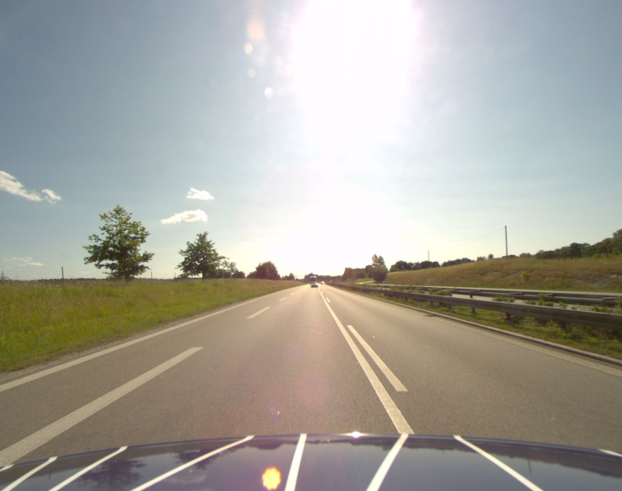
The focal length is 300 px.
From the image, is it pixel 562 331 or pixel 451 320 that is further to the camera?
pixel 451 320

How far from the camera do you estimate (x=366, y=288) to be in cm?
3168

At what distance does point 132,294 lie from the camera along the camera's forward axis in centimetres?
1951

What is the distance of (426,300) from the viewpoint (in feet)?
47.8

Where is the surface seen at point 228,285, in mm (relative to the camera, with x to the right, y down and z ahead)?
(-12134, 5911, 43272)

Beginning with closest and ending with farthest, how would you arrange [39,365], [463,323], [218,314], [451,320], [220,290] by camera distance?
1. [39,365]
2. [463,323]
3. [451,320]
4. [218,314]
5. [220,290]

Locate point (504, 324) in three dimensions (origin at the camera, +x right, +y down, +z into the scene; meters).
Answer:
(5.90, 2.44, 9.05)

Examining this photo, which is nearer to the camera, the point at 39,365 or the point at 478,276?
the point at 39,365

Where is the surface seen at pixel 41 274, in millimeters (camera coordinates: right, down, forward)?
(-13881, 1502, 15002)

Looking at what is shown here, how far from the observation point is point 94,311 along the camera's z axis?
43.7 feet

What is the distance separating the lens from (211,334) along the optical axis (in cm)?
953

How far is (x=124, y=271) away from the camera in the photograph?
86.5 ft

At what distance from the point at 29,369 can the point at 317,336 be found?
677cm

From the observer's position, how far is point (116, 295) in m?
17.5

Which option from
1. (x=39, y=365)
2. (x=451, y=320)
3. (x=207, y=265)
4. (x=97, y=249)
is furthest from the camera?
(x=207, y=265)

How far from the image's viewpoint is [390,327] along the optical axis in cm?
992

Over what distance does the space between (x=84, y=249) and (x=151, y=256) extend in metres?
5.11

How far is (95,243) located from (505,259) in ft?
175

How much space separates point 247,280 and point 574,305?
52900mm

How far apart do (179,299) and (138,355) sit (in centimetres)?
1625

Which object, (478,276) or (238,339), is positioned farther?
(478,276)

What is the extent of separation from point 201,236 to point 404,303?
38.0m

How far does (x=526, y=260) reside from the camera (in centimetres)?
4571
